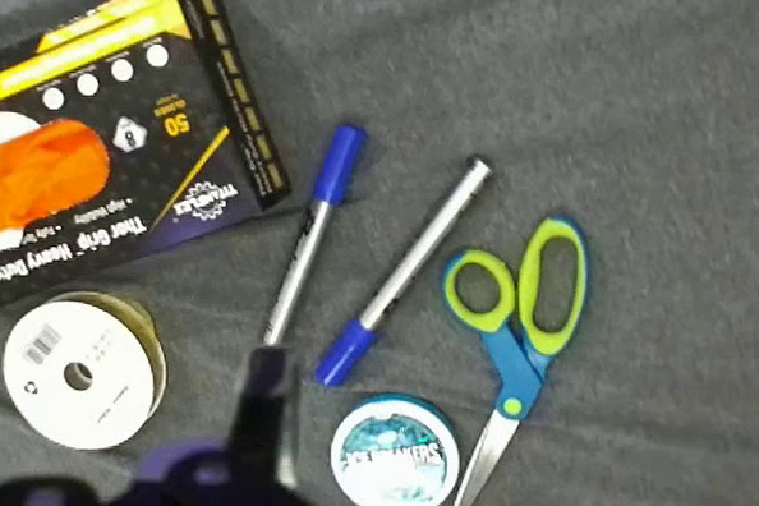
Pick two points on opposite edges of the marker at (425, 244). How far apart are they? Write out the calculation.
Physical span ≈ 16.6 cm
Edge pixels: (322, 382), (487, 163)
Span in the image = √((487 − 322)² + (382 − 163)²) = 274 px
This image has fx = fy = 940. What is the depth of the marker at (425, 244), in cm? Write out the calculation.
Distance = focal length × physical span / span in the image = 940 × 16.6 / 274 = 56.9 cm
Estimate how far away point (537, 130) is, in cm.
52.6
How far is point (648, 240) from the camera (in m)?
0.533
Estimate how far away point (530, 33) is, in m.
0.512
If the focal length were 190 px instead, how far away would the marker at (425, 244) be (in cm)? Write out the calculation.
Distance = focal length × physical span / span in the image = 190 × 16.6 / 274 = 11.5 cm
